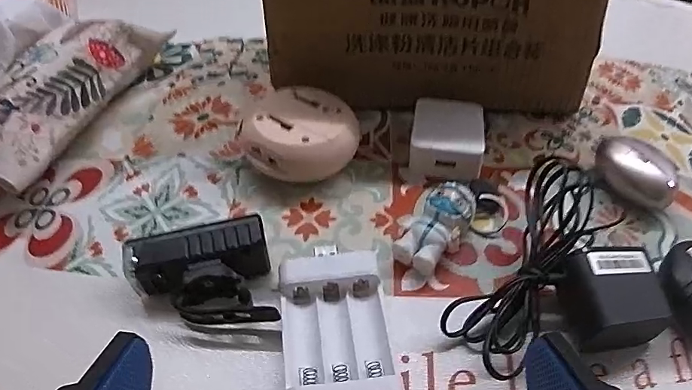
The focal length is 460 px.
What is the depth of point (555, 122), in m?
0.31
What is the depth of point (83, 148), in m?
0.31
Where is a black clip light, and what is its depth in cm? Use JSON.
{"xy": [195, 259], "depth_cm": 20.1}
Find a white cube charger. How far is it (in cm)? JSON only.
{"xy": [447, 142], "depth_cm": 25.9}
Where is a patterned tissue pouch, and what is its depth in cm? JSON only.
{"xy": [42, 93], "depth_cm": 27.5}
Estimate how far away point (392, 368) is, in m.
0.17
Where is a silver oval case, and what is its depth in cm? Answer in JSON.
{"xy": [635, 160], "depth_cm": 23.6}
